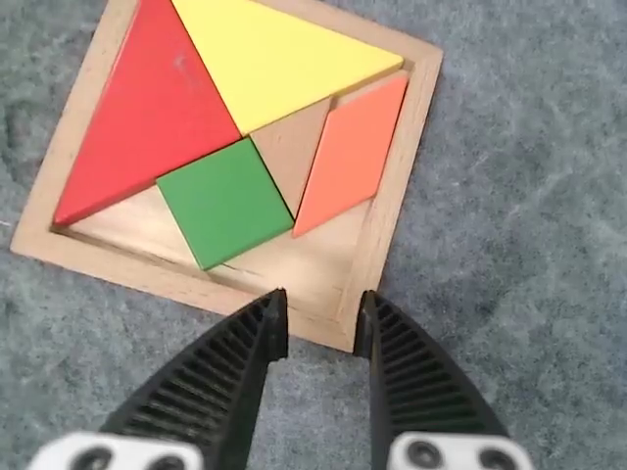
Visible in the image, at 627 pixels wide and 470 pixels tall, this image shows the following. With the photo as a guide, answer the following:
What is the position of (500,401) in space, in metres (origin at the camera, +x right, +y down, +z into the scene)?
(0.073, 0.066, 0.170)

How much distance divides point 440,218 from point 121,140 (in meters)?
0.12

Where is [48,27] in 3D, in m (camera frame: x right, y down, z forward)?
(-0.098, -0.076, 0.168)

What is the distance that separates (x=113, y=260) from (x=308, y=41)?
0.353 ft

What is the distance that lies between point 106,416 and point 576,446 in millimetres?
175

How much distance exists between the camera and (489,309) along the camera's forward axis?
0.17 m

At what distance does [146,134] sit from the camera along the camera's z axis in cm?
16.1

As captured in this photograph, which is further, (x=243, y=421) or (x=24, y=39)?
(x=24, y=39)

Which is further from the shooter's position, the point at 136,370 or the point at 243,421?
the point at 136,370

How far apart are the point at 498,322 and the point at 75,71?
18.7 centimetres

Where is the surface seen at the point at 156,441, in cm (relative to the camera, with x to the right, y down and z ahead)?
(-2.6, 3.5, 7.5)

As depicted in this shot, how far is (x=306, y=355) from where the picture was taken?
16.4 cm

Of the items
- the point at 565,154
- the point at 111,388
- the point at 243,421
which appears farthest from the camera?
the point at 565,154

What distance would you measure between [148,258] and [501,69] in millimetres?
159

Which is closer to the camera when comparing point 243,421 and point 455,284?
point 243,421

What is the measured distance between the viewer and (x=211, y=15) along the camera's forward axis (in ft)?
0.55

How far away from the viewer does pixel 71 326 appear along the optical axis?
15.7 cm

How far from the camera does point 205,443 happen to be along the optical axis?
0.08m

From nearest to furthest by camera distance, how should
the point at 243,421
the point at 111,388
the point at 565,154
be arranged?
the point at 243,421 → the point at 111,388 → the point at 565,154

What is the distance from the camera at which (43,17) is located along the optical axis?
168 millimetres

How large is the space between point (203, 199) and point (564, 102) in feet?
0.50

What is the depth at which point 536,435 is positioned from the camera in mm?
170

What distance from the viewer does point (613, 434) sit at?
0.17 meters
